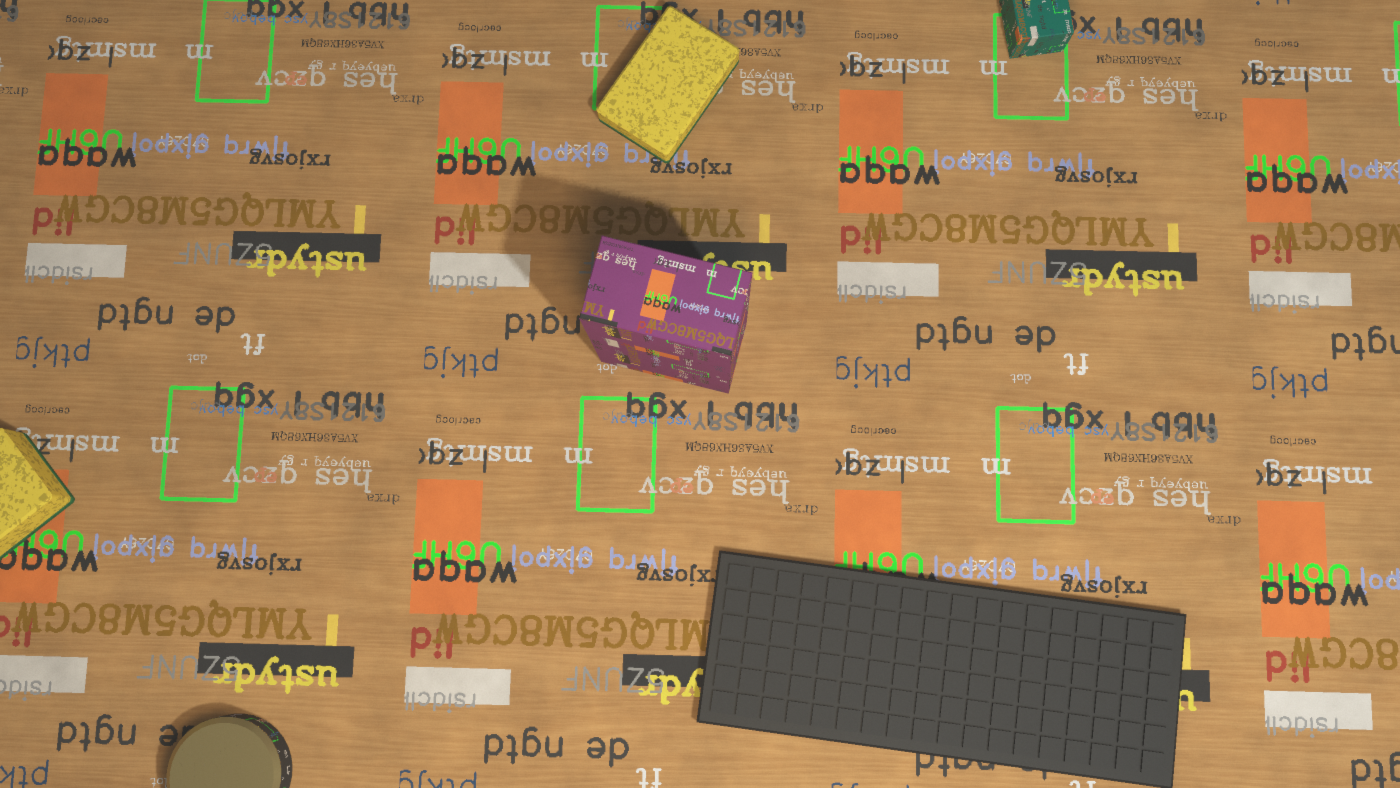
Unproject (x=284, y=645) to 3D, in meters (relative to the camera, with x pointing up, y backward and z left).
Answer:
(-0.194, -1.006, 0.321)

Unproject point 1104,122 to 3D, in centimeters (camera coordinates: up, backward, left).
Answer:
(22.1, -106.0, -32.9)

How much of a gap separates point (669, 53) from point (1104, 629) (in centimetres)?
56.3

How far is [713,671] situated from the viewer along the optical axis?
3.231ft

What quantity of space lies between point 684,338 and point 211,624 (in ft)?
1.478

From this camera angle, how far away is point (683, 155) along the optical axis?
1060 millimetres

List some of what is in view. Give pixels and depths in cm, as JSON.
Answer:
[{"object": "box", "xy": [666, 313], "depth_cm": 86.7}]

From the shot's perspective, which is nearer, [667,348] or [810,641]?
[667,348]

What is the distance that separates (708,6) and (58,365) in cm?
60.0

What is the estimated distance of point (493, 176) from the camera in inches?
41.71

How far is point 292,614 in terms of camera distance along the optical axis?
1.009m

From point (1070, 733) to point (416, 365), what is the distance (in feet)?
1.893

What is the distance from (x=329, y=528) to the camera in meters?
1.019

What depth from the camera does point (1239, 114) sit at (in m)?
1.059

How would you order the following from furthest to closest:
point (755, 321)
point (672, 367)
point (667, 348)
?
point (755, 321) → point (672, 367) → point (667, 348)

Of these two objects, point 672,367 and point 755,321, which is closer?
point 672,367

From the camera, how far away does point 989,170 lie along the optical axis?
1055 millimetres

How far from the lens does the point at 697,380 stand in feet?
3.291
